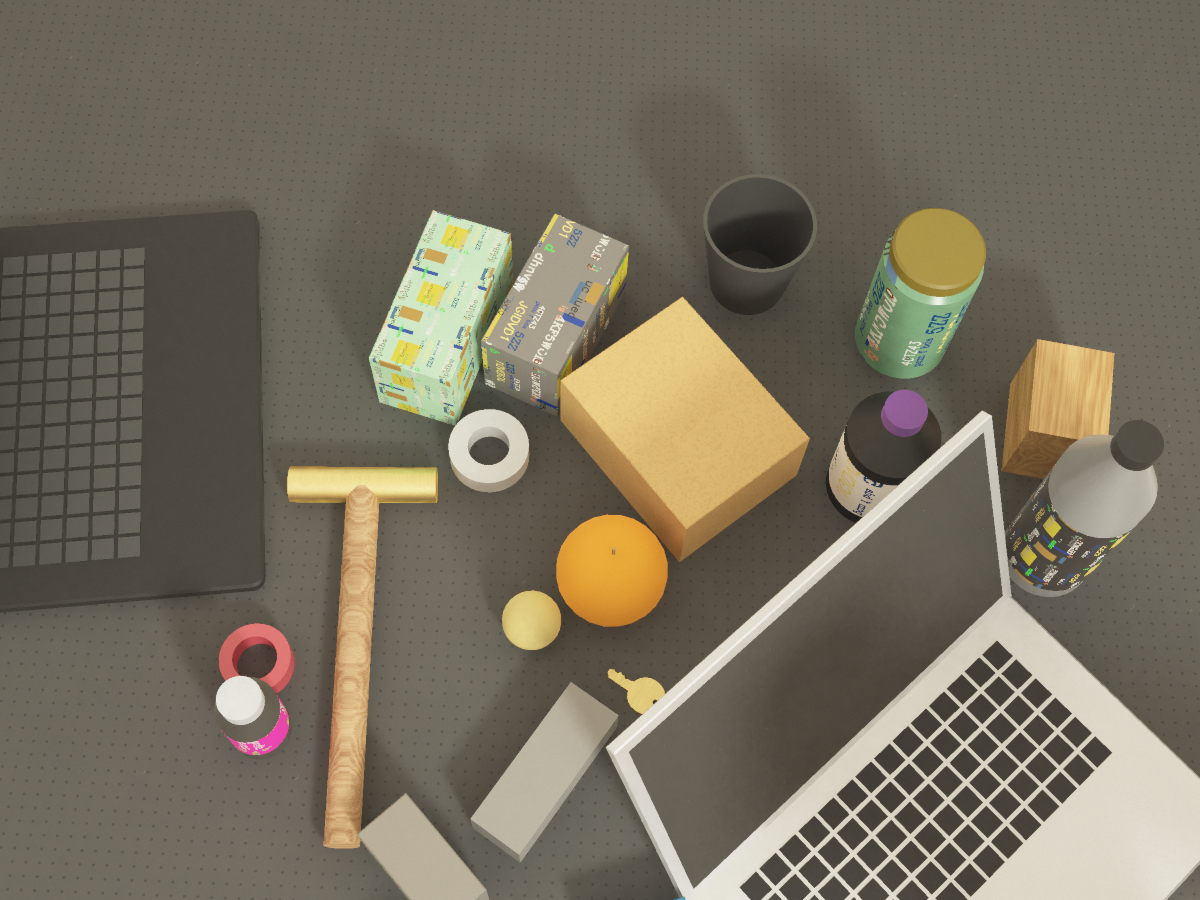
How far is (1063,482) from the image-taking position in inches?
41.63

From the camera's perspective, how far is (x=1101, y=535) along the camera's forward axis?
1.065m

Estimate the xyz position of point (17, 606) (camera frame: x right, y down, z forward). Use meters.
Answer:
(-0.424, 0.114, 1.154)

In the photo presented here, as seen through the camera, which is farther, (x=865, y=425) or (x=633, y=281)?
(x=633, y=281)

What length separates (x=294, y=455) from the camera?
121.8cm

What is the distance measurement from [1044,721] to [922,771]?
0.098 metres

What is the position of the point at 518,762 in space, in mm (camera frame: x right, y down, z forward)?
(-56, 216, 1093)

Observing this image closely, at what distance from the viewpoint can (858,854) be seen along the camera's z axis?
1.096 meters

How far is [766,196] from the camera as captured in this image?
1.237m

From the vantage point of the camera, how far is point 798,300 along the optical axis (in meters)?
1.282

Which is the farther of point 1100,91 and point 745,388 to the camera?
point 1100,91

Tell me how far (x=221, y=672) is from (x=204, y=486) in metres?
0.148

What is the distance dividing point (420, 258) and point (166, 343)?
0.216 metres

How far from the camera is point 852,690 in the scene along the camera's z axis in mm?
1086

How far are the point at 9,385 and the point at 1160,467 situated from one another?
893mm

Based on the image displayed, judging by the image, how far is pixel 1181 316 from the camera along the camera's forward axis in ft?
4.216
